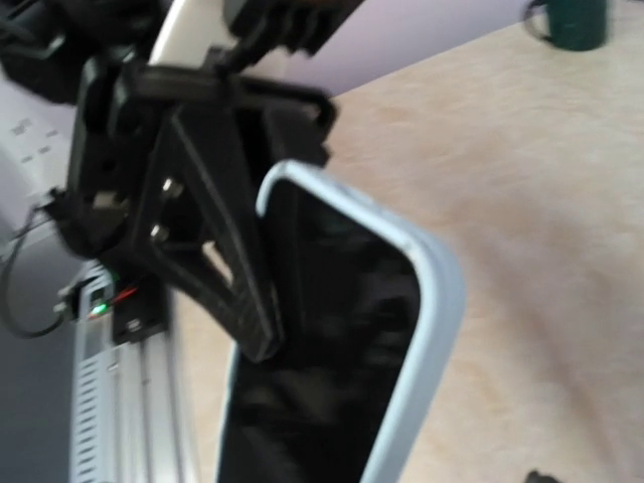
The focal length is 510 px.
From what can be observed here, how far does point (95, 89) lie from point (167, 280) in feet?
0.223

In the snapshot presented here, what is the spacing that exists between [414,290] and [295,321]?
45 mm

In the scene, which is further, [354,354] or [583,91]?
[583,91]

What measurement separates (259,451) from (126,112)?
11.2 centimetres

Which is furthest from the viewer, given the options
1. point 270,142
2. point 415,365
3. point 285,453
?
point 270,142

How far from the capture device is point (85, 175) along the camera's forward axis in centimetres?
16.8

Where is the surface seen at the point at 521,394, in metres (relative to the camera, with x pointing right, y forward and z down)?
(0.147, 0.345, 0.110)

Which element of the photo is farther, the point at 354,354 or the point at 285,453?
the point at 285,453

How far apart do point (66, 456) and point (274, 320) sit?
16.24 inches

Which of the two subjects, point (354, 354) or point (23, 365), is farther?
point (23, 365)

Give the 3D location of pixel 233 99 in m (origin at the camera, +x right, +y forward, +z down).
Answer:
(-0.028, 0.169, -0.048)

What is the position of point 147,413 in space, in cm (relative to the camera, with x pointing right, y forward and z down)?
(-15.4, 44.0, 15.5)

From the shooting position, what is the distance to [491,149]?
51.8 centimetres

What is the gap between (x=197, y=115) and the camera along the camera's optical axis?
155mm

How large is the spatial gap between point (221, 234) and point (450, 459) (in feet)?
0.876

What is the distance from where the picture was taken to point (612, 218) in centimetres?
41.3

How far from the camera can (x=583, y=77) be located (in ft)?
1.797

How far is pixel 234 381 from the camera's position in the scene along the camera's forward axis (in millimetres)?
163

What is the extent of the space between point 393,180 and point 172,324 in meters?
0.273

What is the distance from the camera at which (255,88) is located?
18.7cm

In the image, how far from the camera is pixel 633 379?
321 millimetres

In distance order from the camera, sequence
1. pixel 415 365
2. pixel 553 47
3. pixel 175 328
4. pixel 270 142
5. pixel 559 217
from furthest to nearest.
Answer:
pixel 553 47 > pixel 175 328 > pixel 559 217 > pixel 270 142 > pixel 415 365

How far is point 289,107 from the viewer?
18.3 cm
